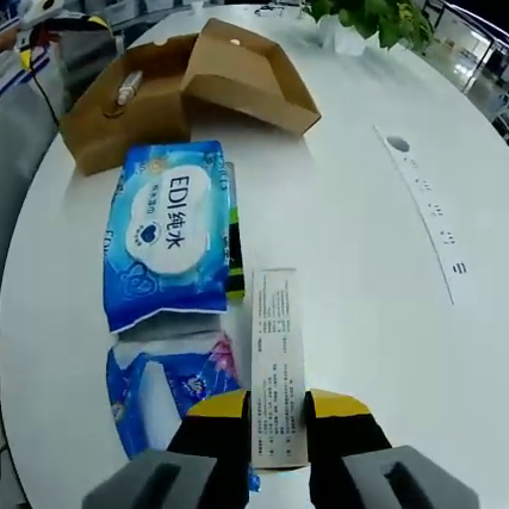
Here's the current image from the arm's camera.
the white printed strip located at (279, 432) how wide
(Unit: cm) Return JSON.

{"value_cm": 2.7}

